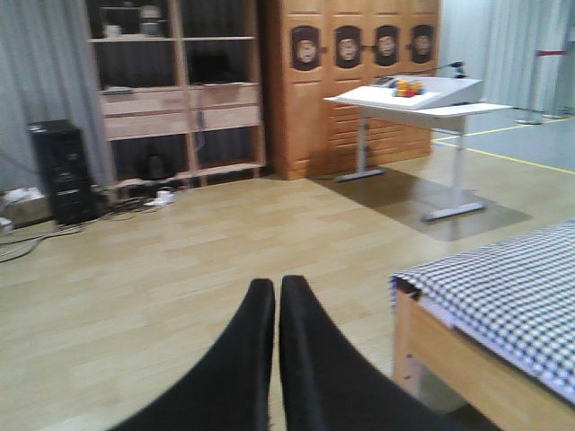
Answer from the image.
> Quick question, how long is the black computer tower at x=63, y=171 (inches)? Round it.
29 in.
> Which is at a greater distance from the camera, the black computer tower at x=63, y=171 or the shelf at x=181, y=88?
The shelf.
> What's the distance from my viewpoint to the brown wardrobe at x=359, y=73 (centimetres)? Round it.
377 cm.
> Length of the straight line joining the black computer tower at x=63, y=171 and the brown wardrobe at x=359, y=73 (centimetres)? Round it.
242 cm.
